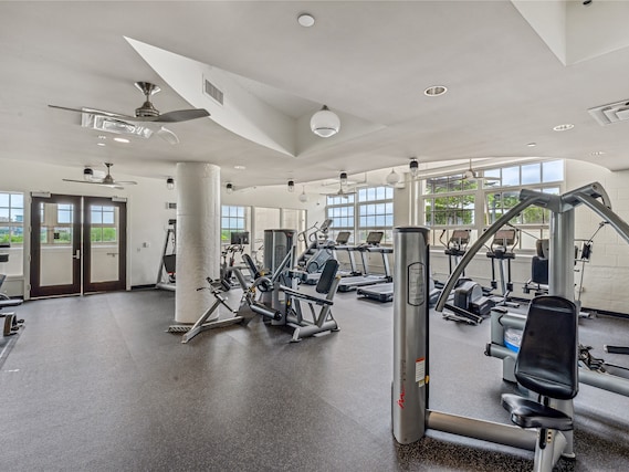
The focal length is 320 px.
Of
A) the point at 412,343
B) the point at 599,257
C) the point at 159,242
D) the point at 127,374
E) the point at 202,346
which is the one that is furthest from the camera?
the point at 159,242

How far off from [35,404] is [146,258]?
19.5 ft

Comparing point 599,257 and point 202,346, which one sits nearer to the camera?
point 202,346

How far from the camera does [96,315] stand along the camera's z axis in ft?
18.9

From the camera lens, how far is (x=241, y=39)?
1950 millimetres

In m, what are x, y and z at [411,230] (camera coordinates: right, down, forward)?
(0.67, -0.04, 2.18)

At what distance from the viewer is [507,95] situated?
8.70ft

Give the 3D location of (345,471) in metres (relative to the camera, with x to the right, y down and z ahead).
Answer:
(0.19, 1.43, 1.95)

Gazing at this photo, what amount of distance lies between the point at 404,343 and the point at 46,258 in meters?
8.12

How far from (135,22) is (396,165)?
4620 millimetres

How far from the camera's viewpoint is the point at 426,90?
8.60 feet

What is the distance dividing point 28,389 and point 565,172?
8.66m

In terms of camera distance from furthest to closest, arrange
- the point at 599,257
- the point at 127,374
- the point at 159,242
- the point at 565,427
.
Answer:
the point at 159,242
the point at 599,257
the point at 127,374
the point at 565,427

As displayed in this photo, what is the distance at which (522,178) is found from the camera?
23.0 feet

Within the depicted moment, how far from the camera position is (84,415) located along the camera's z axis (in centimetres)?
264

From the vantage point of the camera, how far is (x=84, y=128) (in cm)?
360

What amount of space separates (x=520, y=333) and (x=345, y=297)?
14.6 ft

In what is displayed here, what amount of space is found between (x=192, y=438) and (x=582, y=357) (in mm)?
3208

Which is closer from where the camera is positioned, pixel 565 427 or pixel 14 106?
pixel 565 427

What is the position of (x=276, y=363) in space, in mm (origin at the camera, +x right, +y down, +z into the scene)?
(-413, 1424, 3616)

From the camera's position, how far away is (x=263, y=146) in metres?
4.44

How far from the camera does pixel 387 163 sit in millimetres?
5511

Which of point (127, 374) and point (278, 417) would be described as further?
point (127, 374)
